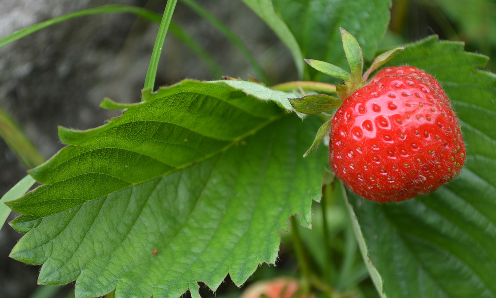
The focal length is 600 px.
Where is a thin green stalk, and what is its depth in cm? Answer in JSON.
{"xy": [327, 236], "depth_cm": 15.1}
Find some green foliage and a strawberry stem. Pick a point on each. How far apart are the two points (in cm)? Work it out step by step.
Green foliage: pixel (169, 195), depth ≈ 12.3 cm
Strawberry stem: pixel (305, 86), depth ≈ 12.7 cm
Difference across the image ≈ 3.6 cm
Depth difference = 12.7 − 12.3 = 0.4 cm
Straight-line distance = √(difference across the image² + depth difference²) = √(3.6² + 0.4²) = 3.6 cm
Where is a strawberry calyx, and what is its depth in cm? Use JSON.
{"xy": [353, 64], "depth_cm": 11.1}
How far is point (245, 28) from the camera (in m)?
0.196
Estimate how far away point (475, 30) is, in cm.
20.7
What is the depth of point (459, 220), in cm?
13.3
